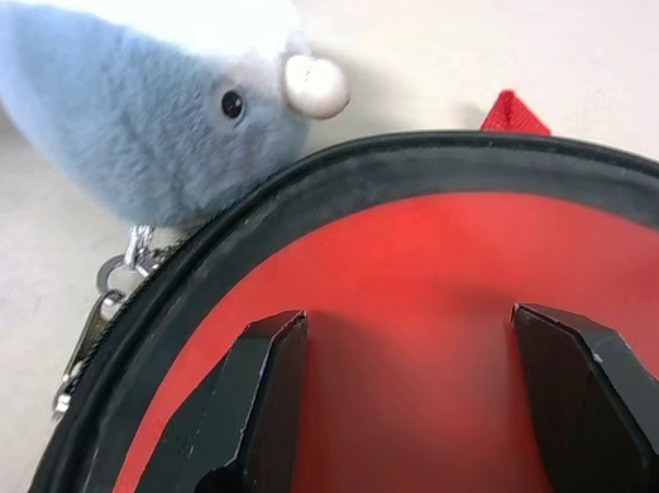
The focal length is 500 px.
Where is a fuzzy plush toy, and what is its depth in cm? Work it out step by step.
Location: (144, 109)
Edges: (0, 99), (348, 99)
Size in pixels = 348 - 0 = 348 px
Physical size ≈ 7.3 cm
Distance = focal length × physical size / size in pixels = 500 × 7.3 / 348 = 10.5 cm
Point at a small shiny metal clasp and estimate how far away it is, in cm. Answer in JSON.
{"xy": [113, 281], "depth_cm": 13.2}
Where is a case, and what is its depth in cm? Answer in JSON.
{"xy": [461, 298], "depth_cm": 11.5}
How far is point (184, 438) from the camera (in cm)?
6.4
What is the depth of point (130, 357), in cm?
10.6
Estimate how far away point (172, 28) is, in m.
0.101
